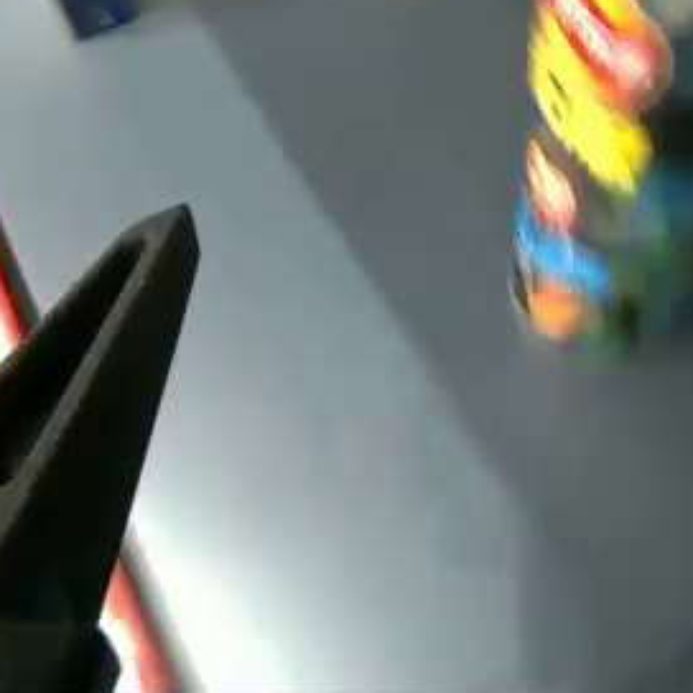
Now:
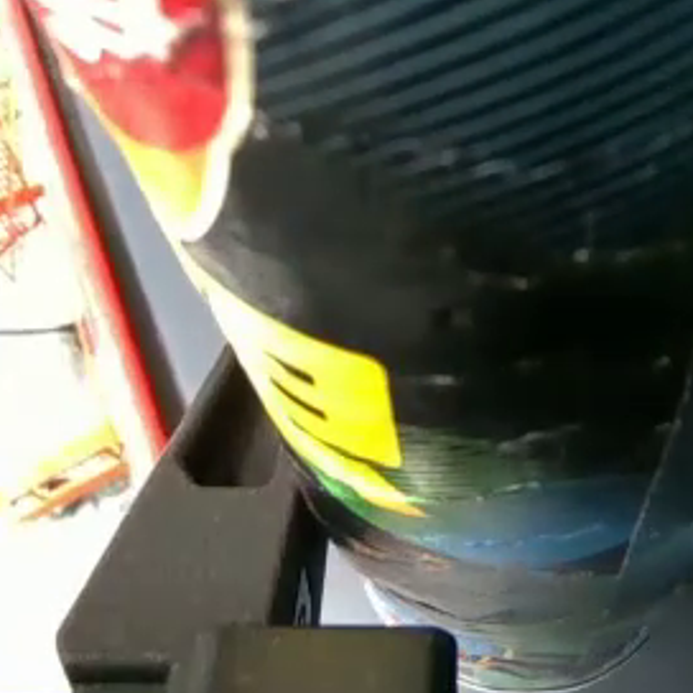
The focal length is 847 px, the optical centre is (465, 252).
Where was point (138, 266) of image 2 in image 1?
[16, 260]
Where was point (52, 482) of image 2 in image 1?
out of view
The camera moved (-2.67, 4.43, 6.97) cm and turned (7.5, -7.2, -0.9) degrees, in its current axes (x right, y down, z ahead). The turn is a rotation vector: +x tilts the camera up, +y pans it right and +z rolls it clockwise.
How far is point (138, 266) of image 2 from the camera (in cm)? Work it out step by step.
In image 1: (16, 260)
Lens distortion: small
Corrected for the turn = (16, 260) rotated by (-7.5, 7.2, 0.9) degrees = (140, 362)
Shift in y = 362 - 266 = 96 px
Pixels from centre = 362 - 252 = 110 px
Depth = (focal length * move down - pixels from centre * move ahead) / shift = (847 * 4.43 - 110 * 6.97) / 96 = (3752.21 - 766.7) / 96 = 2985.51 / 96 = 31.1 cm
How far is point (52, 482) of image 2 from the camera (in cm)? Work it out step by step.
In image 1: out of view, so can't triangulate
Depth ≈ 123.1 cm
